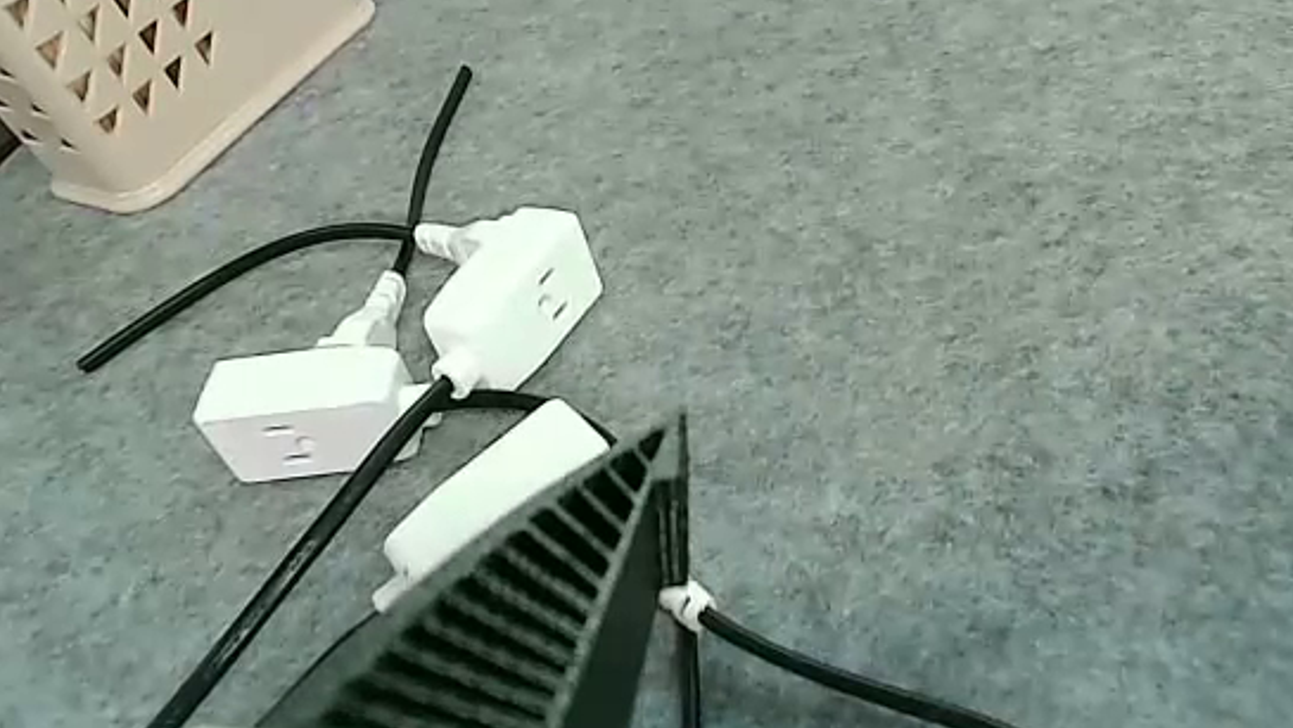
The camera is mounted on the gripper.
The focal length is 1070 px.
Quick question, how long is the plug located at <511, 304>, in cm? Approx. 5.4 cm.
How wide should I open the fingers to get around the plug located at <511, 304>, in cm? Approx. 3.2 cm.
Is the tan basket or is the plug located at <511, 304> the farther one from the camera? The tan basket.
